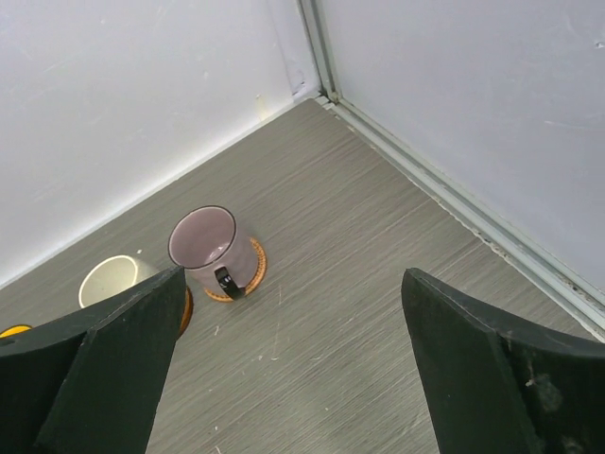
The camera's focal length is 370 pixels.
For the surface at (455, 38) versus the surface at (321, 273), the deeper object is the surface at (321, 273).
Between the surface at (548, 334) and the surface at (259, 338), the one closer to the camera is the surface at (548, 334).
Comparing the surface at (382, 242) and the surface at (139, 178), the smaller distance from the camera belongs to the surface at (382, 242).
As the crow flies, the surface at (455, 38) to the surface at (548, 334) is 366 millimetres.
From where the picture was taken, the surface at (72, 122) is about 546 millimetres away.
